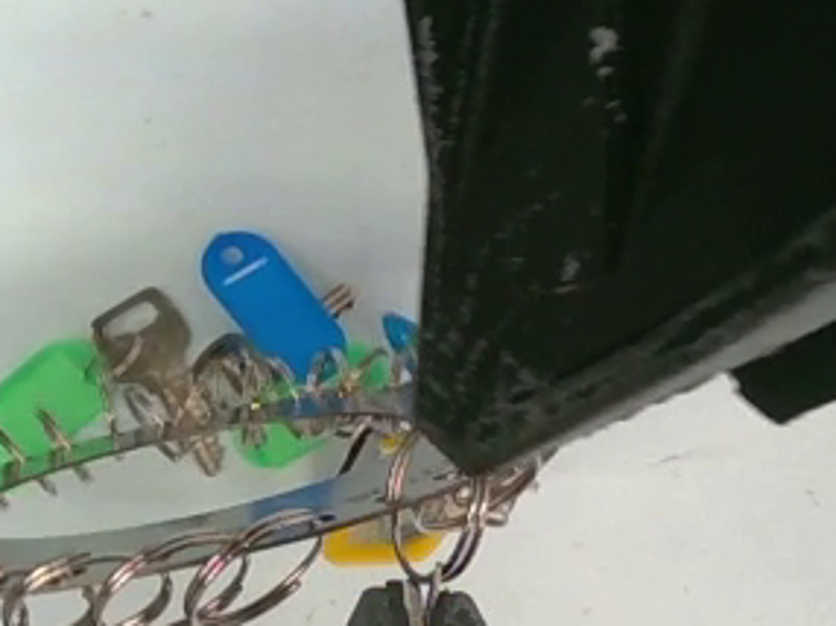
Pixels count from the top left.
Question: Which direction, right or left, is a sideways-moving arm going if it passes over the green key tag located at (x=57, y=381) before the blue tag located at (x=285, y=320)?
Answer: Right.

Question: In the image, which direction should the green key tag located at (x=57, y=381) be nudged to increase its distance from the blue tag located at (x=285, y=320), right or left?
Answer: Left.

